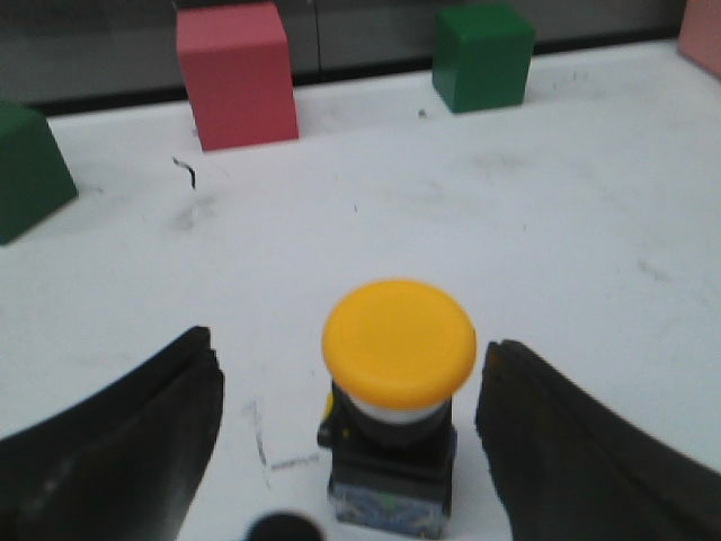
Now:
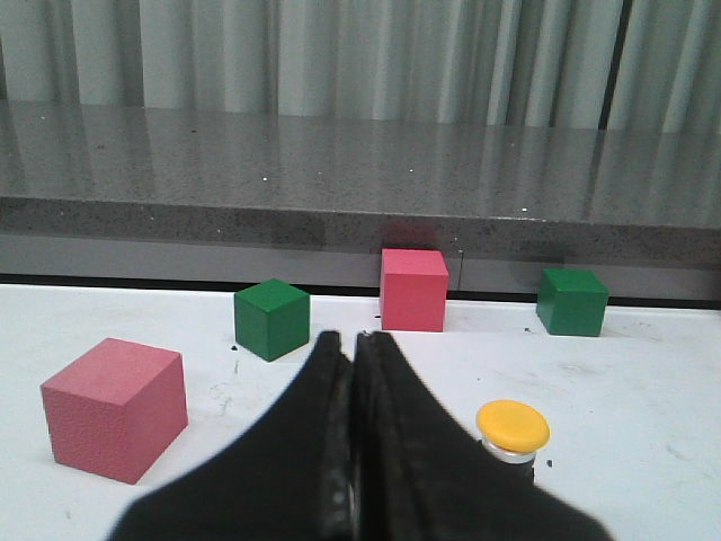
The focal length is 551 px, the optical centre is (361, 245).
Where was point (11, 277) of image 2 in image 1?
out of view
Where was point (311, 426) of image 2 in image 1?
on the gripper
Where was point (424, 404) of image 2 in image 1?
on the gripper
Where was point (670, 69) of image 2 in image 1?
out of view
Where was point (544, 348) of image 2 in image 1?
[449, 139]
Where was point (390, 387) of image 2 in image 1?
on the gripper
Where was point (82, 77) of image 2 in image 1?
out of view
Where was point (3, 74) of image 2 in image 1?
out of view
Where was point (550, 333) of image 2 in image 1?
[455, 112]
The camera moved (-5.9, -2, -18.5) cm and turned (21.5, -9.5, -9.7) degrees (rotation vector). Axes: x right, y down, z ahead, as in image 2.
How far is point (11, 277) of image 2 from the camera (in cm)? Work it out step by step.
Same point in image 1: out of view, so can't triangulate
Depth by eye ≈ 59.6 cm
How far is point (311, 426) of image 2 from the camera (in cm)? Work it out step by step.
Same point in image 1: it moves with the camera, so can't triangulate
Depth by eye ≈ 7.8 cm
